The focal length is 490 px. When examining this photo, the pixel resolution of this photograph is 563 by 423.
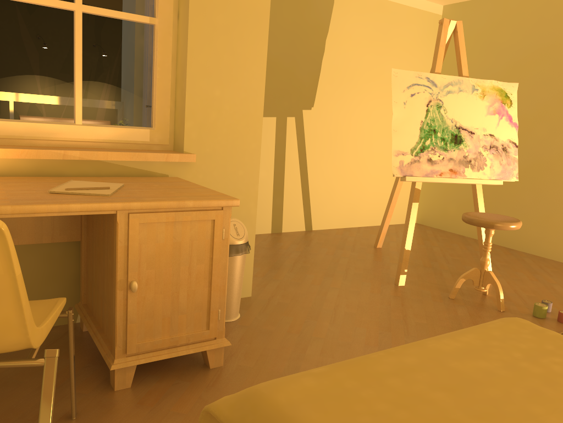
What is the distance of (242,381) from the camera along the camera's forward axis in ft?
6.41

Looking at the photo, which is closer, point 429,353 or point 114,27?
point 429,353

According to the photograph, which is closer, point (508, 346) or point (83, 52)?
point (508, 346)

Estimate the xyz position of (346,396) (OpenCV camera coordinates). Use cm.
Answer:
(15, 42, 112)

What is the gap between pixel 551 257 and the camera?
439 centimetres

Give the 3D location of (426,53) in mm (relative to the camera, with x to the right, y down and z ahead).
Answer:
(1572, -1703, 5271)

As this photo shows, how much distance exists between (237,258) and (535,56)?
3.62 meters

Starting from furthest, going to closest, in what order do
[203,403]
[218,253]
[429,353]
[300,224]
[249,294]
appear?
[300,224] → [249,294] → [218,253] → [203,403] → [429,353]

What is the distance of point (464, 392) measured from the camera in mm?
1171

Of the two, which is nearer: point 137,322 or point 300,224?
point 137,322

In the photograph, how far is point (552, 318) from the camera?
2916 millimetres

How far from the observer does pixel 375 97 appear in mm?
4994

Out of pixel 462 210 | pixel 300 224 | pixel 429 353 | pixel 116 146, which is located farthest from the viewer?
pixel 462 210

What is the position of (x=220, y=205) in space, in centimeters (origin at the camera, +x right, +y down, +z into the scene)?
(-24, -2, 189)

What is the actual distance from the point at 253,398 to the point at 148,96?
6.04 ft

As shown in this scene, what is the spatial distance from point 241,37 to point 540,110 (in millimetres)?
3173

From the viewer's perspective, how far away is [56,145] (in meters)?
2.31

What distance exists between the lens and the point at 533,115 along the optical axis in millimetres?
4487

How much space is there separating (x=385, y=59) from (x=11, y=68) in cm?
371

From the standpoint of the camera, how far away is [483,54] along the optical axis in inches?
193

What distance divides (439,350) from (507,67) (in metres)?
4.11

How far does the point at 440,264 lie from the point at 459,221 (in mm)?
1411

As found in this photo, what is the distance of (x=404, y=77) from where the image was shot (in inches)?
129
